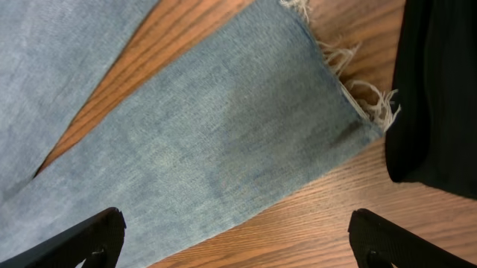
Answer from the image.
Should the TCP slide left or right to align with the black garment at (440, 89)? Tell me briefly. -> I'd say right.
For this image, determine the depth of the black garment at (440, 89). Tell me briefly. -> Estimated at 0.145 m.
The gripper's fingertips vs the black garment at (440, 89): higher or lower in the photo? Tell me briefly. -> The gripper's fingertips are lower in the photo.
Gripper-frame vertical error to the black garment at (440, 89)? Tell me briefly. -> Should be 0.035 m up.
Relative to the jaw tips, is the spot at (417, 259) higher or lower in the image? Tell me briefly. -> In the image, the spot at (417, 259) appears lower than the jaw tips.
